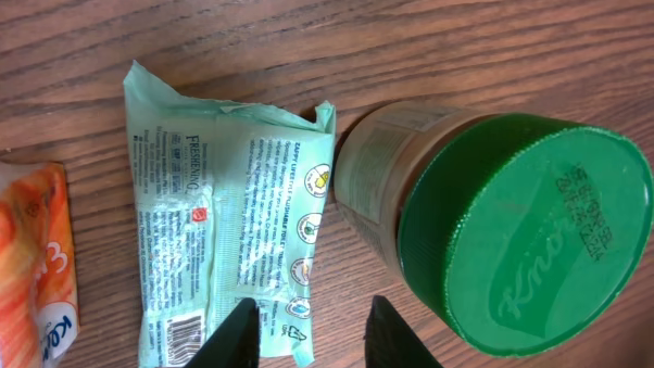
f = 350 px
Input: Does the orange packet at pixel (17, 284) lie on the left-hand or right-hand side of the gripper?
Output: Left
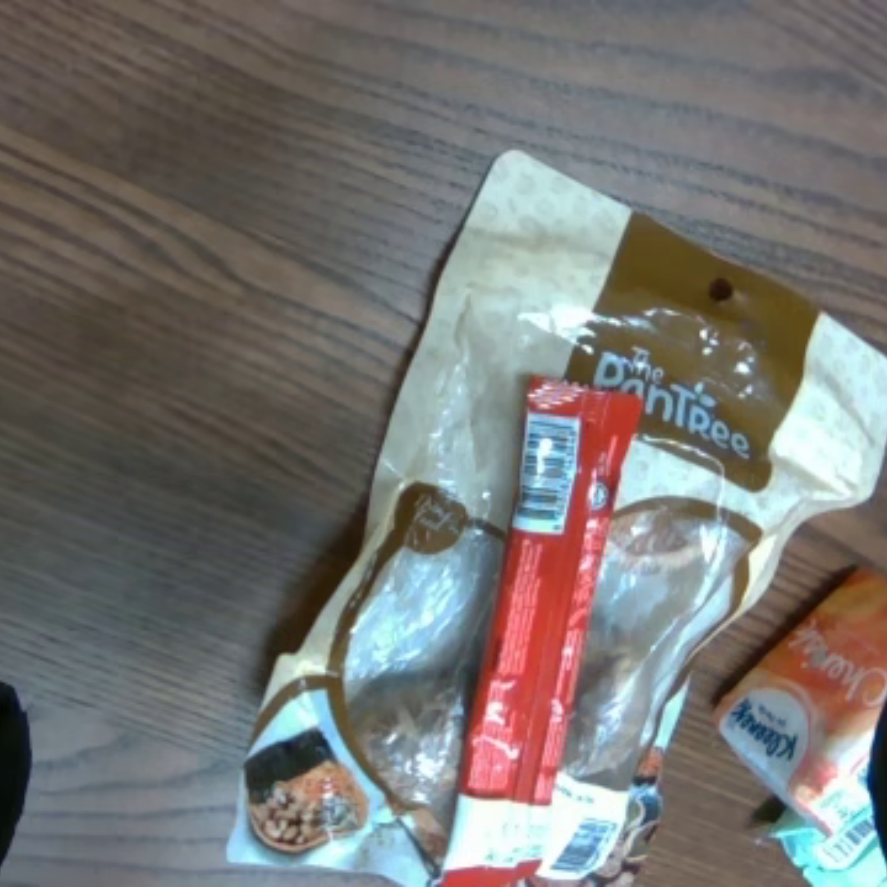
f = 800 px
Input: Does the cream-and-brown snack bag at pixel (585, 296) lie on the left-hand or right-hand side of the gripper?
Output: Right
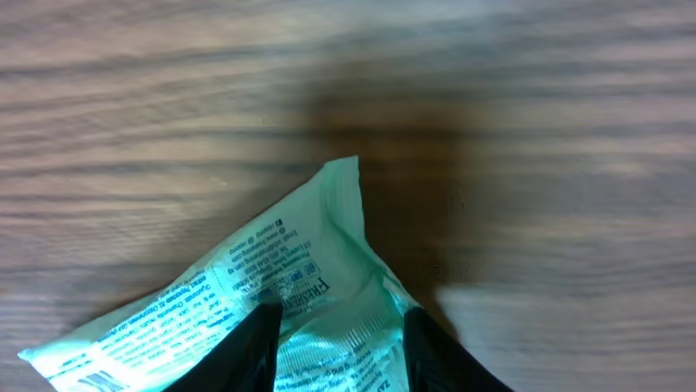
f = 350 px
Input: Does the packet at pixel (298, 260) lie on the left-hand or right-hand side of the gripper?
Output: Left
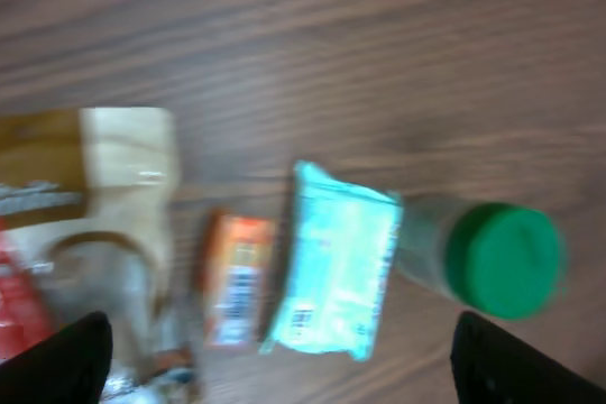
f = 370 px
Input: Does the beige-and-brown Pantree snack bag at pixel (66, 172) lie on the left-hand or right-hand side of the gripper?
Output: Left
